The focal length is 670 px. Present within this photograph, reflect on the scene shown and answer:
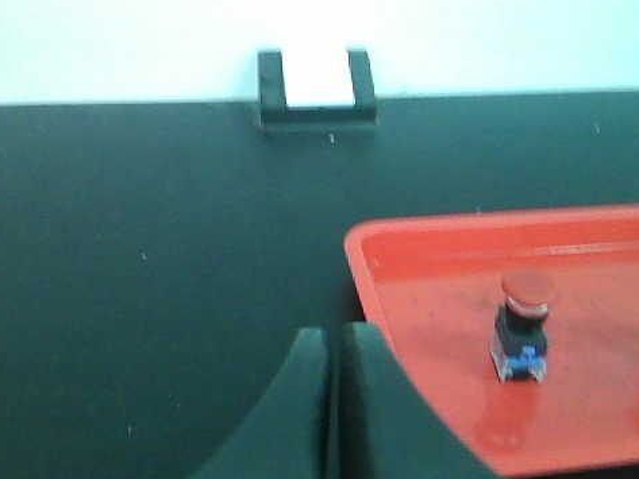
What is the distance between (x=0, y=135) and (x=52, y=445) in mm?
475

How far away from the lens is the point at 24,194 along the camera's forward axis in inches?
26.63

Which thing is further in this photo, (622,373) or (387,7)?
(387,7)

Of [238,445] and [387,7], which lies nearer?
[238,445]

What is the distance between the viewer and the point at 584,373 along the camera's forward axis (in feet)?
1.587

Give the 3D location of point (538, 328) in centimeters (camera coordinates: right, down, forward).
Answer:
(14.8, 6.0, 45.5)

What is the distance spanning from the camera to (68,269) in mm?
578

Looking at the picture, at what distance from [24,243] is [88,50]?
0.326 m

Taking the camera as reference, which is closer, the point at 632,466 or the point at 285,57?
the point at 632,466

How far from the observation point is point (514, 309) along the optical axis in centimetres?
44.6

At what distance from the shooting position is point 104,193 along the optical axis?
26.88 inches

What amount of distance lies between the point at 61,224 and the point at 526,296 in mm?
428

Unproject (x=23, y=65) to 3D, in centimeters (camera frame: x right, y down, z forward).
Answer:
(-36.4, -21.6, 83.1)

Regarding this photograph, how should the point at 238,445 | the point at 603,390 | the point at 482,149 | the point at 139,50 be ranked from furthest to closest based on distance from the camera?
the point at 139,50 > the point at 482,149 > the point at 603,390 > the point at 238,445

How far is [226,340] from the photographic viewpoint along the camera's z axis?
0.508m

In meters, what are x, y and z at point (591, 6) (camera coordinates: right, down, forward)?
(0.364, -0.314, 0.878)

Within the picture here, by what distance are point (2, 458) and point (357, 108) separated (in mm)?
553

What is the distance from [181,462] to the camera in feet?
1.378

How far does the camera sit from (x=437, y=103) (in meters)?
0.897

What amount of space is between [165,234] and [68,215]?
10.0 cm

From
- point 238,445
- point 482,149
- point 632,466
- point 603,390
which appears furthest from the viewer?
point 482,149

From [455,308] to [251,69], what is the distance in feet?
1.562

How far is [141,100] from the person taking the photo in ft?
2.872
